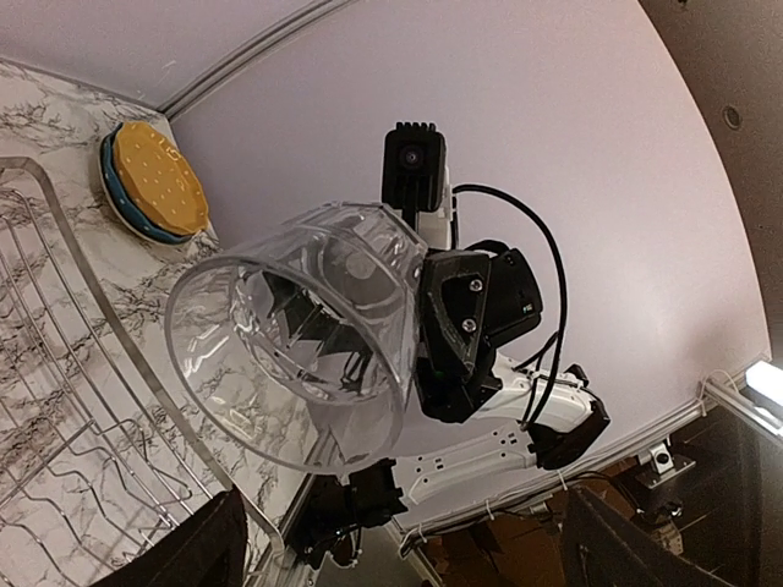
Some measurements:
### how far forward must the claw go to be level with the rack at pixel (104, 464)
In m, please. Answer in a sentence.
Only counting the approach direction, the rack at pixel (104, 464) is forward of the fingertip plane by 0.140 meters.

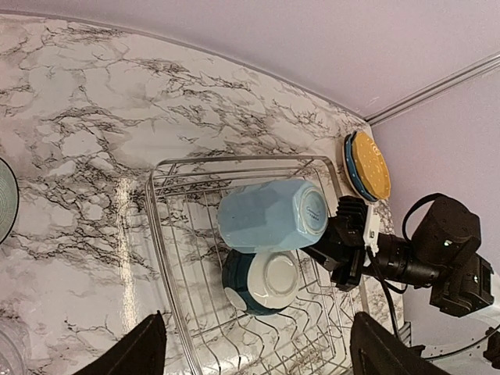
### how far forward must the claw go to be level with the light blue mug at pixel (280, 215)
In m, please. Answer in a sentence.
Only counting the approach direction, the light blue mug at pixel (280, 215) is forward of the fingertip plane by 0.152 meters.

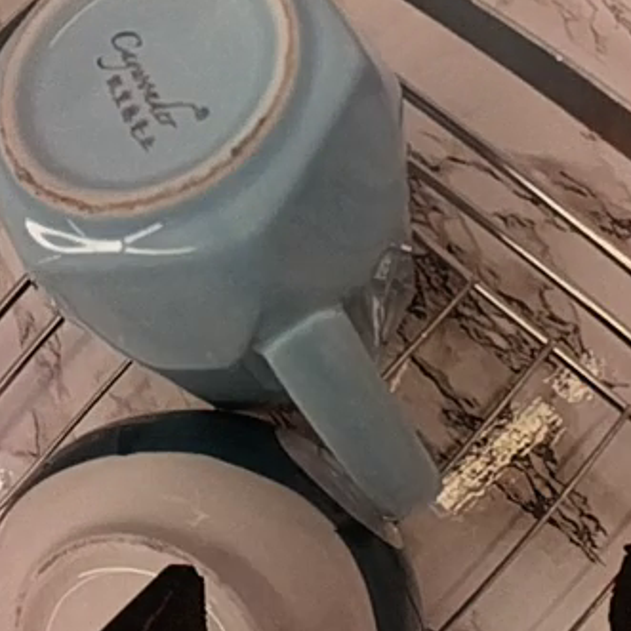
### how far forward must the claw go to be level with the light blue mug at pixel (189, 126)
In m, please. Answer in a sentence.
Only counting the approach direction, the light blue mug at pixel (189, 126) is forward of the fingertip plane by 0.024 meters.

